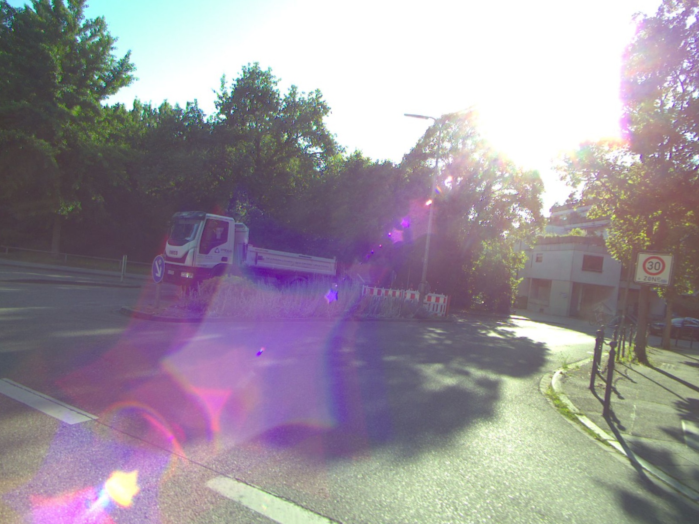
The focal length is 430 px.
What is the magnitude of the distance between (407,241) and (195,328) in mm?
18872

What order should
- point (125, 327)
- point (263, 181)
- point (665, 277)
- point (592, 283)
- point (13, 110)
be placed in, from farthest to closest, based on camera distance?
1. point (592, 283)
2. point (263, 181)
3. point (13, 110)
4. point (665, 277)
5. point (125, 327)

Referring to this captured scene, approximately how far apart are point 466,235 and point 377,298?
18.0 m

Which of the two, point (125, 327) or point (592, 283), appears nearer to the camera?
point (125, 327)

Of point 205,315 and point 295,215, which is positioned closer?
point 205,315

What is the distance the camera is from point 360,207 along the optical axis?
25.3 metres

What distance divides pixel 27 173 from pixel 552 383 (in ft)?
80.4

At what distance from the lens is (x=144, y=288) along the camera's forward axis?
17.2m

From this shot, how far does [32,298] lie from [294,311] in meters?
6.22

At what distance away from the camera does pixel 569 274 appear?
39.4 m

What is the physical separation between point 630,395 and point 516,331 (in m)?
12.4

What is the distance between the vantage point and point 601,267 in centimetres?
3939

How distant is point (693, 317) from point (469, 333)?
112 feet

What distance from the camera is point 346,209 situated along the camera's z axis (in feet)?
81.6

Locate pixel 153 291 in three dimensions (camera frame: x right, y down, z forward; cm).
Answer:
(-765, 109, 1685)

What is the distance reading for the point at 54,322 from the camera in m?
7.64

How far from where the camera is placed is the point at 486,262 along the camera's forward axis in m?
29.9

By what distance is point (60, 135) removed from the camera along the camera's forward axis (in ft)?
68.2

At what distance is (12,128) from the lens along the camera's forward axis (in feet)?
70.9

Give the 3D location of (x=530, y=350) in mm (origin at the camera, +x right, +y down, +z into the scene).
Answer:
(5597, 2640, 13236)

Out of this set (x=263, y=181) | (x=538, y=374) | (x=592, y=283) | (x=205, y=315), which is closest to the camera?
(x=538, y=374)

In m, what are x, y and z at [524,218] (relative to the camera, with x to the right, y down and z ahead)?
(11.01, -2.58, 27.15)

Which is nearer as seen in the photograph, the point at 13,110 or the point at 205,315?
the point at 205,315
